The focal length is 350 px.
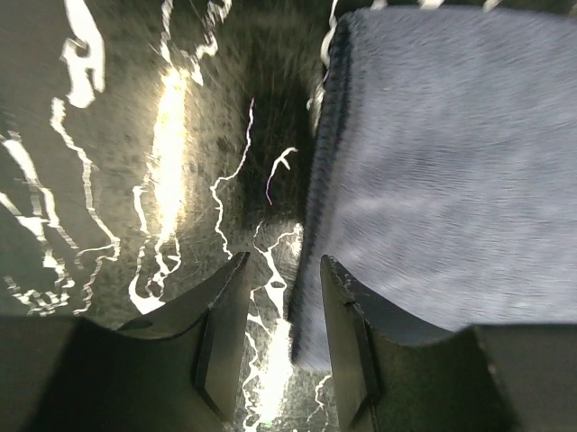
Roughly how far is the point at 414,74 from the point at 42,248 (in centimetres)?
18.2

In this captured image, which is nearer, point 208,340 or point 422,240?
point 208,340

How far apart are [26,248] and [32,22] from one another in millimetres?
97

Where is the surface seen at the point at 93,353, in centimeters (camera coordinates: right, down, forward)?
(-2.2, 1.5, 3.8)

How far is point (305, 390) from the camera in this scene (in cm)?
21.6

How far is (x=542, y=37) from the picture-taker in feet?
0.45

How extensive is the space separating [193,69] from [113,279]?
0.353 ft

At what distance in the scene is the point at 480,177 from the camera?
6.37 inches

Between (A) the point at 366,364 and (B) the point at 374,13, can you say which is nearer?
(A) the point at 366,364

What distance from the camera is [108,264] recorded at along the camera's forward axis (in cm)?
16.8

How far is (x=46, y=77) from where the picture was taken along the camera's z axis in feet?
0.43

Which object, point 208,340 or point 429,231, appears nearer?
point 208,340

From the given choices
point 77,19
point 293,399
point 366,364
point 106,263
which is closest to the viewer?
point 366,364

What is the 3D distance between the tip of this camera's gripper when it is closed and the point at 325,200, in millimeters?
36

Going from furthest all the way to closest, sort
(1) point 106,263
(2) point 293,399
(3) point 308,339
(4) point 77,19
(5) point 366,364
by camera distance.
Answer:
1. (2) point 293,399
2. (3) point 308,339
3. (1) point 106,263
4. (4) point 77,19
5. (5) point 366,364

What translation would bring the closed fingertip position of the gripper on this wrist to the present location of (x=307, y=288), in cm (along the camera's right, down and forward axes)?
(1.1, 1.7, 3.3)

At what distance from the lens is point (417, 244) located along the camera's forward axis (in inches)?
6.91

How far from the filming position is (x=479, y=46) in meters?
0.14

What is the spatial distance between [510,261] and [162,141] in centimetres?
18.0

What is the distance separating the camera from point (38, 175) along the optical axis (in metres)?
0.15

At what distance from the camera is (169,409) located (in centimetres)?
6.1

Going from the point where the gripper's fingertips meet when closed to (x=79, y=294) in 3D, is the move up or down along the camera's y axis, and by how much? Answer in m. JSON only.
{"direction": "down", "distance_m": 0.019}

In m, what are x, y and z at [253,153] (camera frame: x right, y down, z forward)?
(-0.015, -0.028, 0.150)

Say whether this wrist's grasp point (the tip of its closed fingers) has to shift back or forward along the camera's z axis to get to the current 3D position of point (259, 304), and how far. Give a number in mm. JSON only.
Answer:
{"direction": "forward", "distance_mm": 36}

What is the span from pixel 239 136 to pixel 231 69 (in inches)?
1.02

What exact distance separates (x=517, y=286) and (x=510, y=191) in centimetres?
5.6

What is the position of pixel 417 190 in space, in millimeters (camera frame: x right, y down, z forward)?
(59, -13, 162)
